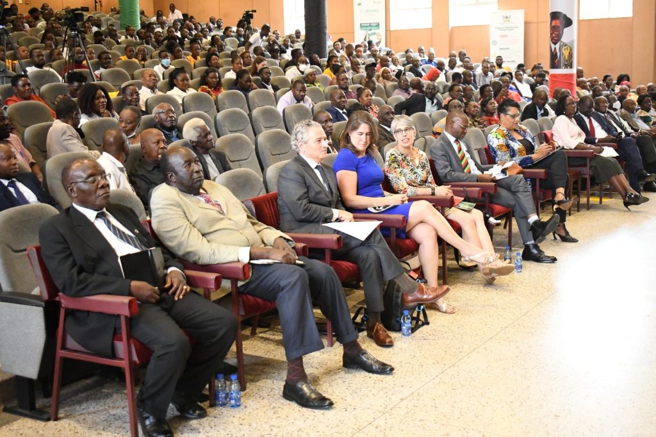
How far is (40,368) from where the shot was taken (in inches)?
120

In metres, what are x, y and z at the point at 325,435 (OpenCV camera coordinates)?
(-0.01, 0.85, 2.87)

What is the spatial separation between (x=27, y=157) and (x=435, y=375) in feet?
11.2

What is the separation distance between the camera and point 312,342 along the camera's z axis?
325 cm

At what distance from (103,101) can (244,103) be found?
212 centimetres

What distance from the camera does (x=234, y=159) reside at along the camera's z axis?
19.5 ft

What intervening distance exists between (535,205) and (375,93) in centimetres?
455

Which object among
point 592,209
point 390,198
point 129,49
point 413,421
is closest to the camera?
point 413,421

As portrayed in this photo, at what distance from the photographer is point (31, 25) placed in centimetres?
1431

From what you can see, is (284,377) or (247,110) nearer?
(284,377)

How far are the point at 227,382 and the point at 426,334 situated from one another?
1212 mm

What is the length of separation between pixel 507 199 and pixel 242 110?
9.43 ft

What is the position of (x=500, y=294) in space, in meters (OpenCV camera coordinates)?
(1.12, 0.49, 4.74)

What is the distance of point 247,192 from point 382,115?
3394mm

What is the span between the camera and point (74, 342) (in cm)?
300

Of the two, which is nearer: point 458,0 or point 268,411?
point 268,411

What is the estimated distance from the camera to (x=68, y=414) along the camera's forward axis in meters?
3.15

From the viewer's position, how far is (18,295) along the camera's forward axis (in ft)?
10.1

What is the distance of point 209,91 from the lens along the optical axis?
8742 millimetres

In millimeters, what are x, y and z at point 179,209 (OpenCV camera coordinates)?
(-692, -40, 3414)

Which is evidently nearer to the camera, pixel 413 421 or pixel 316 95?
pixel 413 421

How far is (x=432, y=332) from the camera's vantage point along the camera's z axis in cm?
406

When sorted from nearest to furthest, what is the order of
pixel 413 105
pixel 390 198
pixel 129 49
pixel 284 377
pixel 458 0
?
pixel 284 377, pixel 390 198, pixel 413 105, pixel 129 49, pixel 458 0
